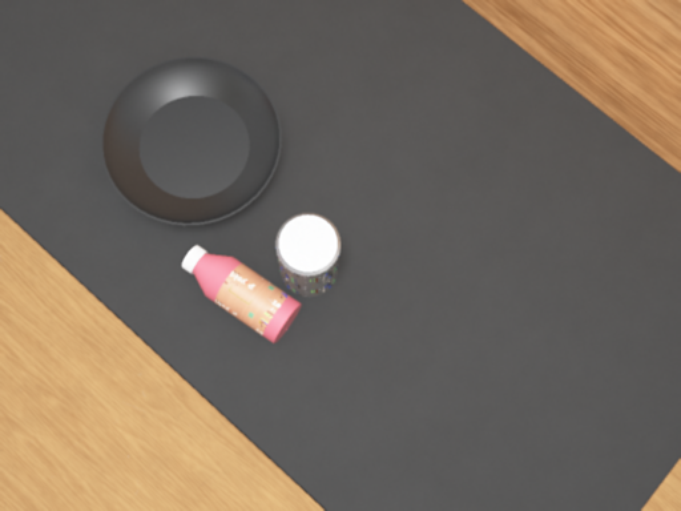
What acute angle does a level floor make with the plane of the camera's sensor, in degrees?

14

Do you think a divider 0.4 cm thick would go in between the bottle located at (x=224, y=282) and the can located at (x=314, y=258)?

Yes.

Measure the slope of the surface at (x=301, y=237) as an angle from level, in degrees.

0

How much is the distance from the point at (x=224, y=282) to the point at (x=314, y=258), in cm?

12.1

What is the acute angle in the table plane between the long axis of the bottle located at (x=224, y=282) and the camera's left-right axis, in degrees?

34

